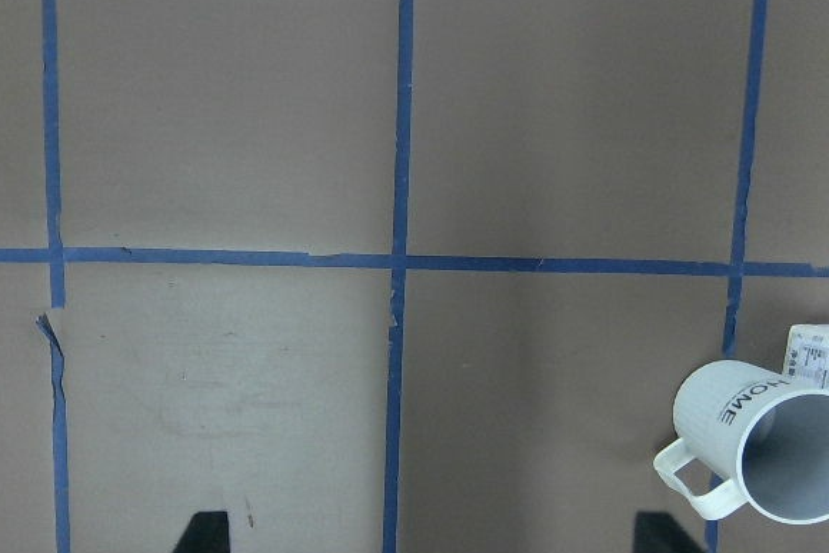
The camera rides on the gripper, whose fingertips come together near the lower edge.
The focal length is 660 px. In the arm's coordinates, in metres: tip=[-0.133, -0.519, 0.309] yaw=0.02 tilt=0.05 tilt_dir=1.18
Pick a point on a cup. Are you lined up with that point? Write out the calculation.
Cup: at (748, 420)
Spot straight below the gripper: (387, 341)
Error right in the image ≈ 0.213 m
Error up in the image ≈ -0.041 m
Image right, in the arm's axes = (cos(yaw), sin(yaw)) = (cos(0.02), sin(0.02)) = (1.000, 0.020)
Image up, in the arm's axes = (-sin(yaw), cos(yaw)) = (-0.020, 1.000)
Move = error right × image right + error up × image up = 0.213 × (1.000, 0.020) + (-0.041) × (-0.020, 1.000) = (0.214, -0.037) m
Goal = tip + move = (-0.133, -0.519) + (0.214, -0.037) = (0.081, -0.556) m
Length of the move = √(0.214² + (-0.037)²) = 0.217 m
Lined up (within 0.02 m)? 0.217 ≥ 0.02, so no
